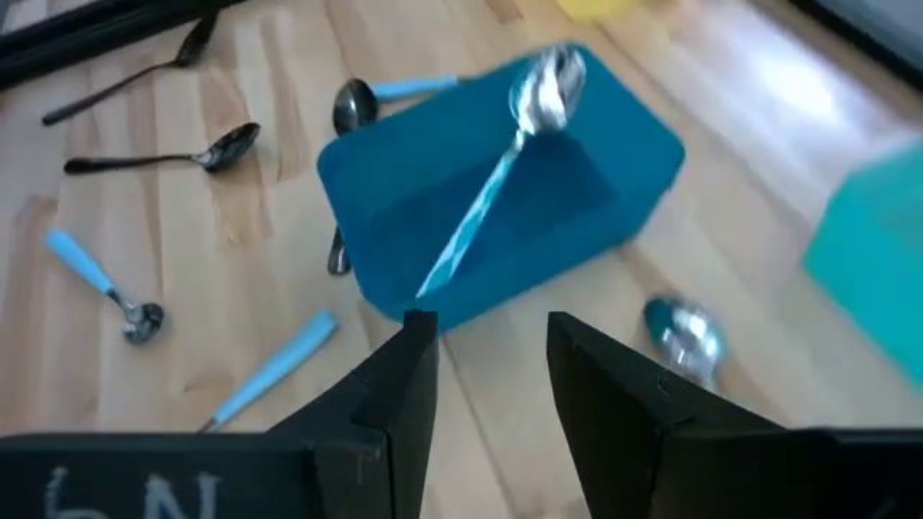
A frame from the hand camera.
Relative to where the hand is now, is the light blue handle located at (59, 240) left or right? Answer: Left.
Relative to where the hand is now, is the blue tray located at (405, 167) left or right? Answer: Left.
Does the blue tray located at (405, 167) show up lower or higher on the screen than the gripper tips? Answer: Higher.
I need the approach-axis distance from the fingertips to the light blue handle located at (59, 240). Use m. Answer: 0.250 meters.
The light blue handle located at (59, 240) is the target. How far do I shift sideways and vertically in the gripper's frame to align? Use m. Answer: 0.324 meters left, 0.059 meters down.
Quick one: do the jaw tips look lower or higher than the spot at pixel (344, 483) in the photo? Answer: Higher.
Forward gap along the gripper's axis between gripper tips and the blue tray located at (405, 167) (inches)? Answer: 8.9 inches.
